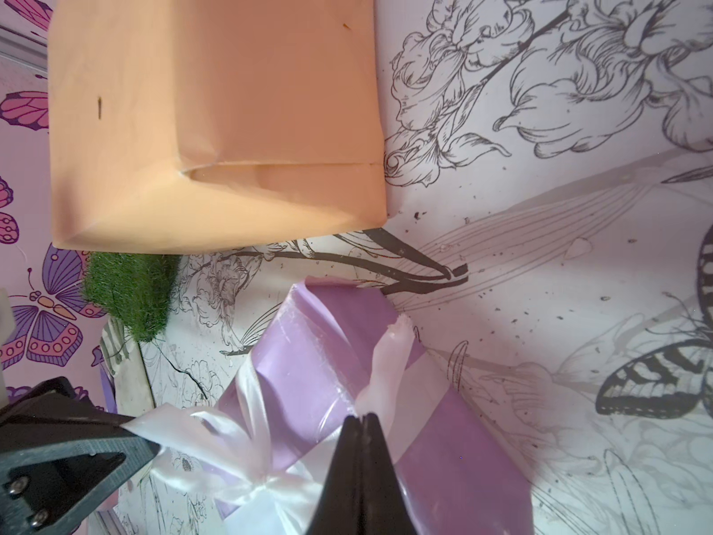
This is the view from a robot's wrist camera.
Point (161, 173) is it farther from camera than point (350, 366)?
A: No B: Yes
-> A
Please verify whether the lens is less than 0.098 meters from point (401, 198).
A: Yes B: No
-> B
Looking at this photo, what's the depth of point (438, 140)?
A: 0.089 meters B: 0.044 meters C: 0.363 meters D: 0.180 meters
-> D
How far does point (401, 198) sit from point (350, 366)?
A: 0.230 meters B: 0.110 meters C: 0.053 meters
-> B
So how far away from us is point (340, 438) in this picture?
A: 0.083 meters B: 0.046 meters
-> A
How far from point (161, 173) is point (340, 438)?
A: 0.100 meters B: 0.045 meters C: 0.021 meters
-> A
